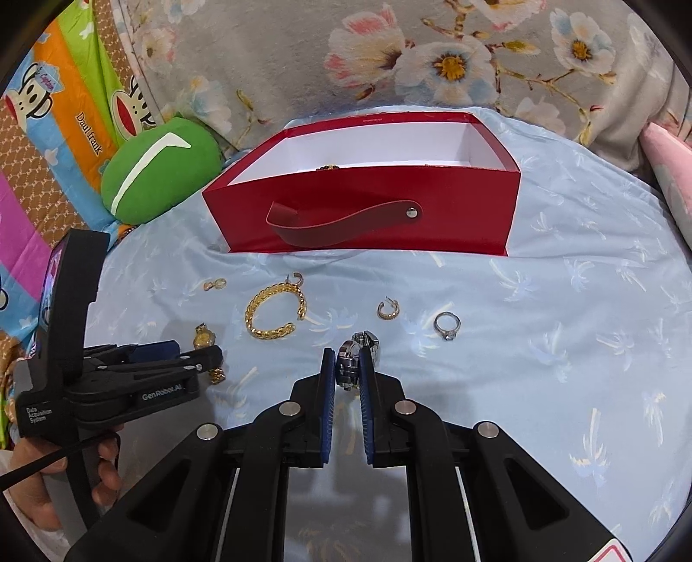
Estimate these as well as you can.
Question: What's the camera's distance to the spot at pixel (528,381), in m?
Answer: 0.148 metres

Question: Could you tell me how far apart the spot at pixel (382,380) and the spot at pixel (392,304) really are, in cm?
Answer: 12.7 centimetres

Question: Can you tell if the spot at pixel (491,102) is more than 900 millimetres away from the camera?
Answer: no

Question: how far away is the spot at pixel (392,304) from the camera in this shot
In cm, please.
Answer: 21.9 centimetres

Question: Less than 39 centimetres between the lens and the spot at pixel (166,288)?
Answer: yes

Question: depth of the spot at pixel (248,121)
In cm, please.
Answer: 55.6 centimetres

